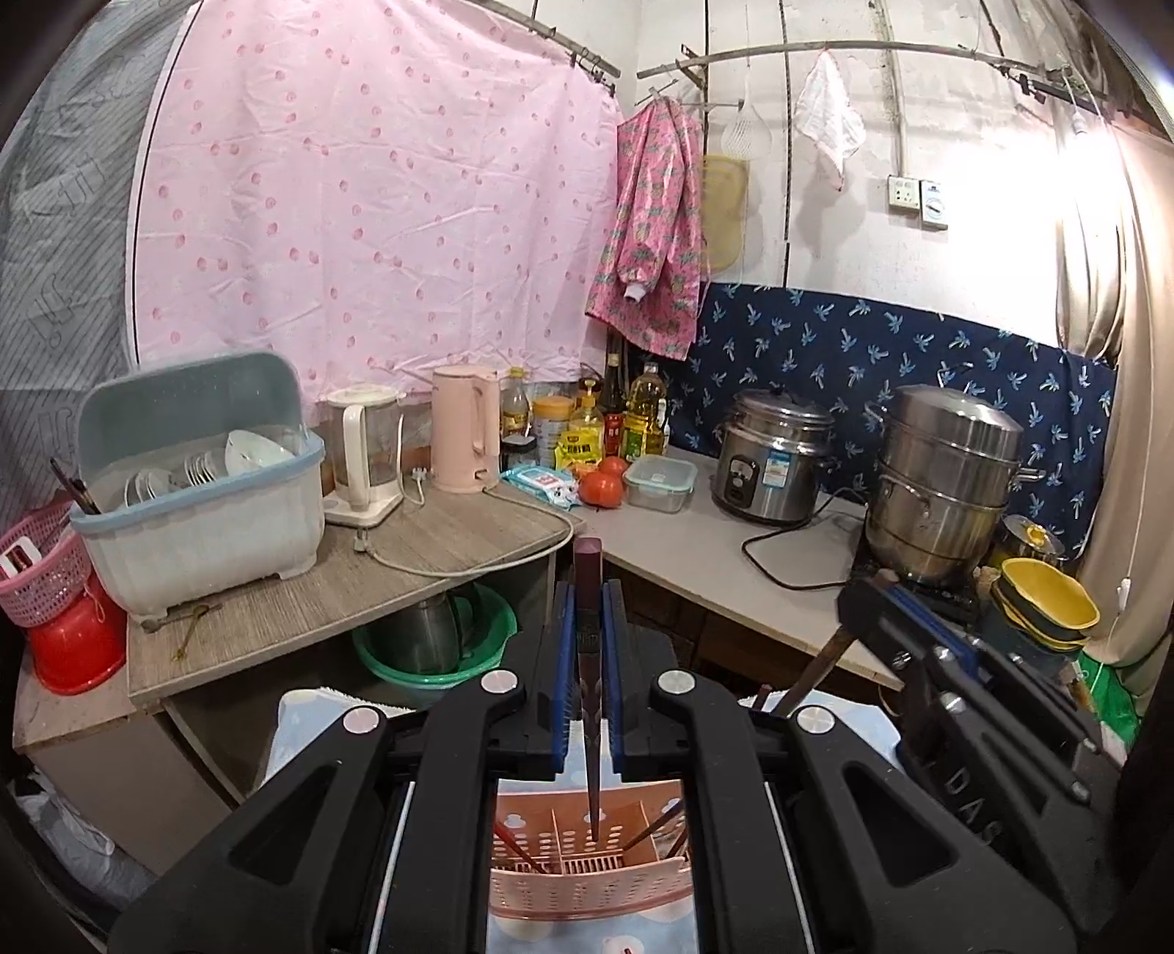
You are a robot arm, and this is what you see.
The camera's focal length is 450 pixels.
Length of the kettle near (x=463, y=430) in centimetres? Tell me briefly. close to 25.7 centimetres
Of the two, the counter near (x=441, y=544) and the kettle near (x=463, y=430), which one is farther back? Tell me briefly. The kettle, I'd say.
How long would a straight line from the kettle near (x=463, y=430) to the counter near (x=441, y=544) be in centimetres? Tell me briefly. Close to 24.9 centimetres.
